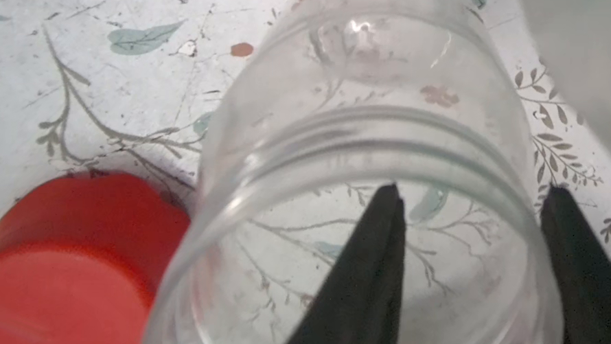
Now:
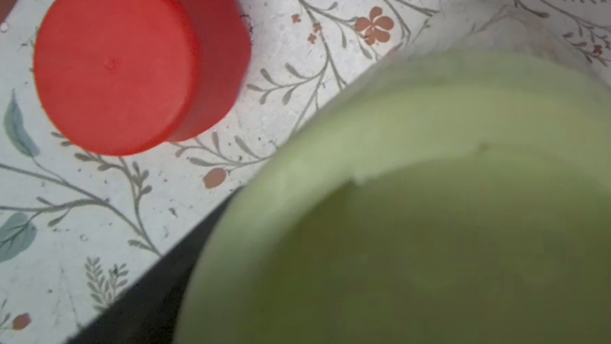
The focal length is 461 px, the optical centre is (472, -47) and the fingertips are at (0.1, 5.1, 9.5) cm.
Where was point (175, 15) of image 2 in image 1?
[131, 283]
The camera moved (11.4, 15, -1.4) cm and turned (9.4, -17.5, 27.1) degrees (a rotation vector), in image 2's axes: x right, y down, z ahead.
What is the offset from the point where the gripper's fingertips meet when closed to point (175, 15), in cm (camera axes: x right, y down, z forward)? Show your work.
Match in image 1: (131, 283)
Lens distortion: small
Without the rotation = (131, 283) rotated by (-9.4, 17.5, -27.1) degrees = (473, 460)
Parallax in y = 460 - 15 = 445 px
Pixels from centre = 460 - (-47) = 507 px
Depth = (focal length * move down - pixels from centre * move ahead) / parallax = (461 * 15 - 507 * (-1.4)) / 445 = (6915 - (-709.8)) / 445 = 7624.8 / 445 = 17.1 cm
Right of the camera: about -11.1 cm
Down from the camera: about 2.1 cm
From the fingertips = (right, down, depth) - fingertips = (-11.1, 2.1, 17.1) - (0.1, 5.1, 9.5) = (-11.2, -3.0, 7.6) cm
Between the fingers? no
